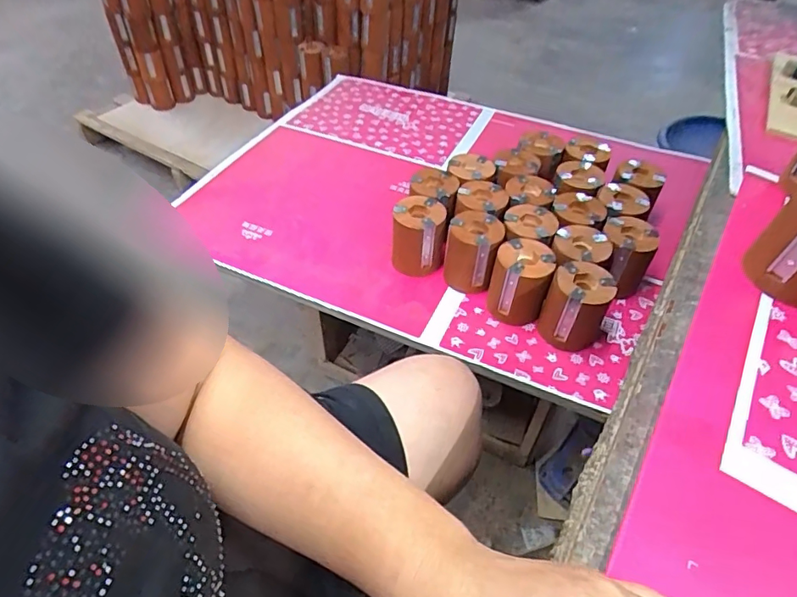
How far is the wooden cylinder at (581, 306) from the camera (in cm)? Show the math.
Edge pixels: (592, 263), (557, 349)
Physical size: about 12.8 cm
Size in the image = sqrt((592 - 557)^2 + (349 - 263)^2) = 93 px
Focal length: about 510 px
Distance = focal length * physical size / size in the image = 510 * 12.8 / 93 = 70.2 cm
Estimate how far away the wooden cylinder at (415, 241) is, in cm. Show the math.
Edge pixels: (418, 195), (418, 276)
Physical size: about 12.6 cm
Size in the image = 276 - 195 = 81 px
Distance = focal length * physical size / size in the image = 510 * 12.6 / 81 = 79.3 cm
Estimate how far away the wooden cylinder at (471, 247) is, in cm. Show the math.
Edge pixels: (474, 210), (474, 293)
Physical size: about 12.6 cm
Size in the image = 293 - 210 = 83 px
Distance = focal length * physical size / size in the image = 510 * 12.6 / 83 = 77.4 cm
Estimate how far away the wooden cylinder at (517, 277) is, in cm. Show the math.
Edge pixels: (534, 239), (506, 324)
Physical size: about 12.8 cm
Size in the image = sqrt((534 - 506)^2 + (324 - 239)^2) = 89 px
Distance = focal length * physical size / size in the image = 510 * 12.8 / 89 = 73.3 cm
